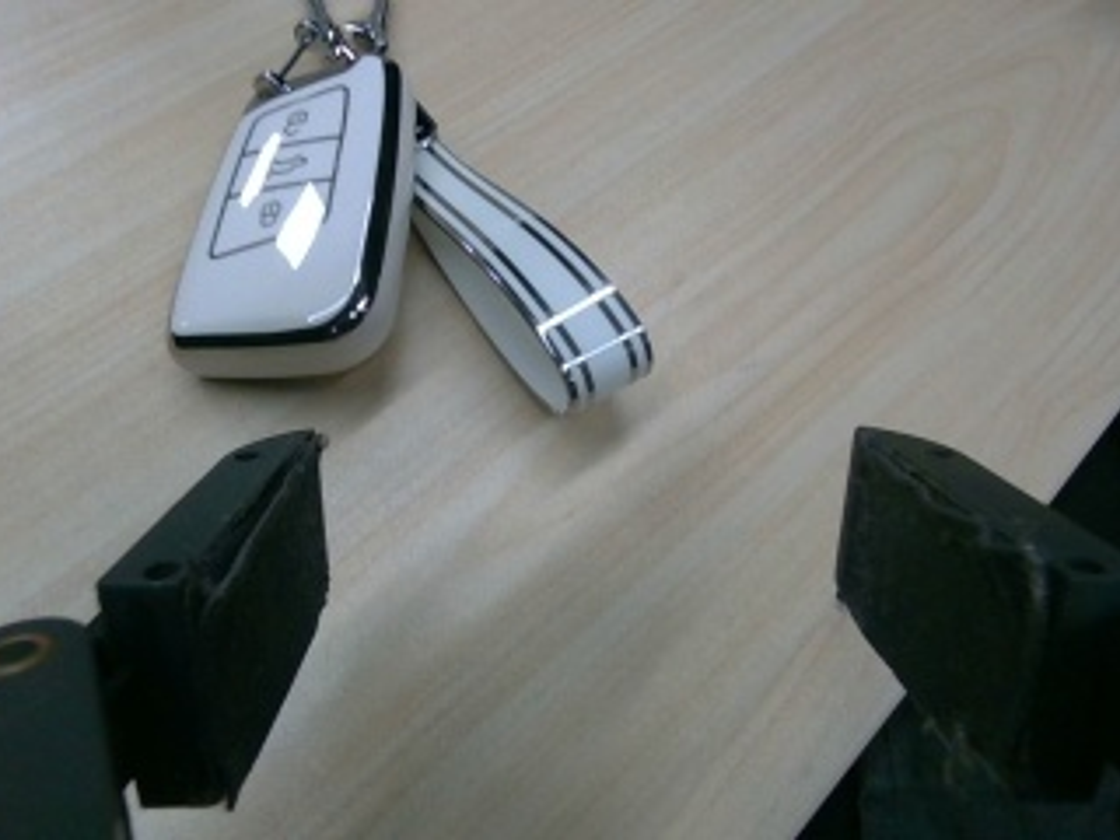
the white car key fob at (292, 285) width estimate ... 3.8 centimetres
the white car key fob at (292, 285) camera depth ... 12.6 centimetres
